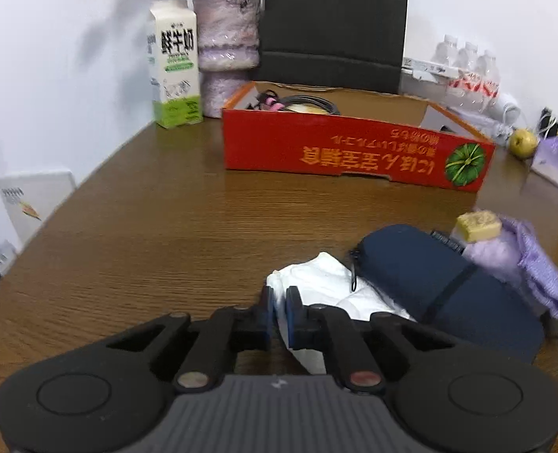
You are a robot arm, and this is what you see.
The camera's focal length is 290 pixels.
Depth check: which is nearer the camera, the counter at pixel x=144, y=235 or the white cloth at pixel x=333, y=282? white cloth
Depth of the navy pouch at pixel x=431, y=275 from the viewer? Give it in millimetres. 149
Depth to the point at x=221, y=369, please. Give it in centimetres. 6.6
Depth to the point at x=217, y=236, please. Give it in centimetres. 23.1
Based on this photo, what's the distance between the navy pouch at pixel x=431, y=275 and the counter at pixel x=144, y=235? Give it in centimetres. 21.5
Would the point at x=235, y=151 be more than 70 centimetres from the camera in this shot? No
